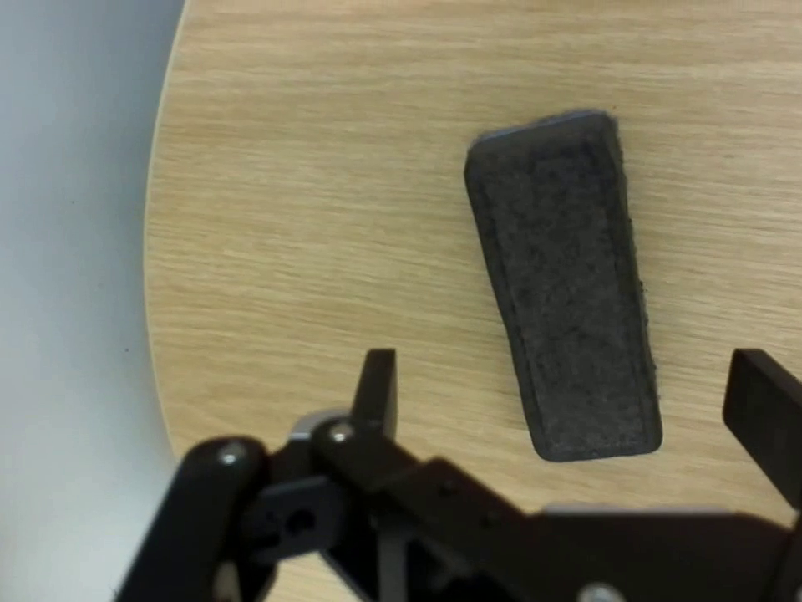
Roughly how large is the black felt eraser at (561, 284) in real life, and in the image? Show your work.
Actual span ≈ 13.2 cm
Endpoints: (536, 122), (588, 458)
Apparent span = √((588 - 536)² + (458 - 122)²) = 340 px
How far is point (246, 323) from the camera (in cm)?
27.8
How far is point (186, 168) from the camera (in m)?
0.248
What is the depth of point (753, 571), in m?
0.084
